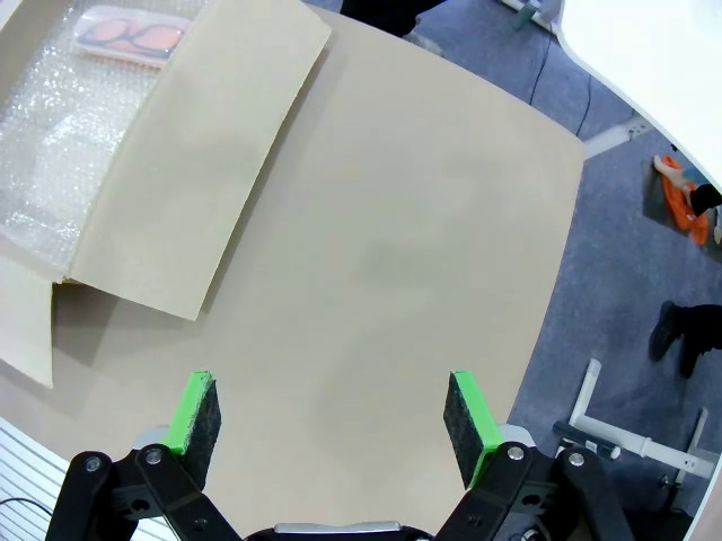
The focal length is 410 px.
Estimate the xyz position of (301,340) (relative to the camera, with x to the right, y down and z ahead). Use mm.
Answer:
(-58, 61, 391)

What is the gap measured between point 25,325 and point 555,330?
153.7 centimetres

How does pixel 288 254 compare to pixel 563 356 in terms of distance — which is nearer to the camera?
pixel 288 254

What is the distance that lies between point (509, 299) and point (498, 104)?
0.235m

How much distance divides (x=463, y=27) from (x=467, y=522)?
1733 millimetres

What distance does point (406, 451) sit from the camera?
0.404 m

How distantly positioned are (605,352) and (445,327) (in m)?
1.400

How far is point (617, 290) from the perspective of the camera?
4.826ft

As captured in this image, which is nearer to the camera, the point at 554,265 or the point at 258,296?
the point at 258,296

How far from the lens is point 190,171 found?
1.054 ft

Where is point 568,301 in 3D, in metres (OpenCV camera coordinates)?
(0.786, 0.089, 1.419)

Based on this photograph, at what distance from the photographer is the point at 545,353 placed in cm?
139.5

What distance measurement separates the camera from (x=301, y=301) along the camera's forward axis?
1.289 ft

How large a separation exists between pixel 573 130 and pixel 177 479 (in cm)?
178.2

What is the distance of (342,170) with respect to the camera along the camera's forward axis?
40.6 centimetres

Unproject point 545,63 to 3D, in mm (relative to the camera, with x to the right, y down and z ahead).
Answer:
(785, -919, 1451)

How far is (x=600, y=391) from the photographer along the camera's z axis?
144.1 centimetres

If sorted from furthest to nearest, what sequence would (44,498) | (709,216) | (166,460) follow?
(709,216)
(44,498)
(166,460)

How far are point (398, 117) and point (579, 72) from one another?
1.604 meters

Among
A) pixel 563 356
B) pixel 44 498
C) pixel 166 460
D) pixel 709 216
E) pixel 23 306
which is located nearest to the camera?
pixel 166 460

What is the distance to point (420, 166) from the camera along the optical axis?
1.382 feet

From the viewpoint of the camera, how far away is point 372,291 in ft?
1.330

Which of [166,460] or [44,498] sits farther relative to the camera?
[44,498]
